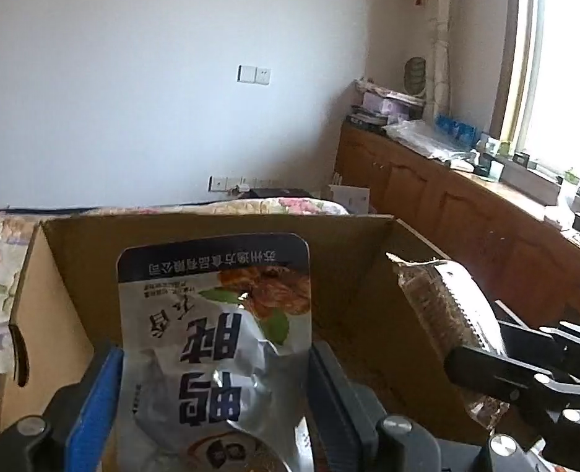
(1) In the actual world, the spot at (244, 41) is how far from the spot at (456, 153)? Round it. Reply in plain English.
Solution: Somewhere around 1.1 m.
(2) Please determine how far apart the spot at (123, 146) and the spot at (198, 45) are. Round it. Reply in plain English.
Solution: About 0.6 m.
(3) Between the spot at (232, 174) and the spot at (244, 41), which is further from where the shot was taken? Reply in plain English.
Solution: That's the spot at (232, 174).
(4) Give me the depth of the spot at (456, 153). Round it. Reply in plain English.
Solution: It's roughly 1.6 m from the lens.
(5) What's the camera's distance to the spot at (123, 146)? Round it. Reply in plain English.
Solution: The spot at (123, 146) sits about 1.7 m away.
(6) is the spot at (437, 72) further away than 3.3 m from cam
Reply YES or NO.
Solution: NO
(7) I need to know which of the spot at (43, 381) and the spot at (198, 45) is farther from the camera. Reply in plain English.
Solution: I think the spot at (198, 45).
